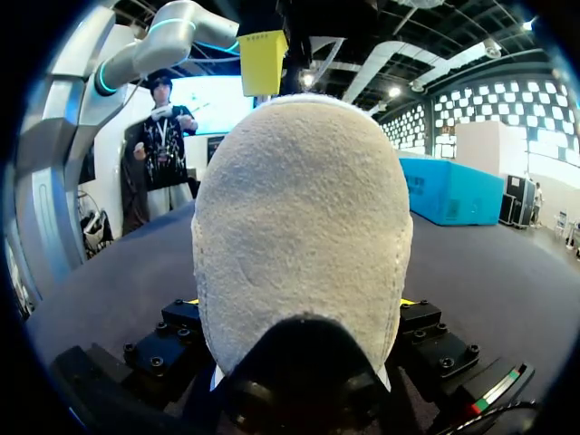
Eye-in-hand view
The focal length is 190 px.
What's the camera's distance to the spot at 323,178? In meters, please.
~0.047 meters
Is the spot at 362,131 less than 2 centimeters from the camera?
no
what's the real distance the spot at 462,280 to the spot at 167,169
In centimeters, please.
~163.8 centimeters
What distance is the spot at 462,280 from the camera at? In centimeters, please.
~15.6 centimeters
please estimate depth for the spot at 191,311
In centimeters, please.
~7.0 centimeters
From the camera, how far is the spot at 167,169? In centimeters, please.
~114.4 centimeters
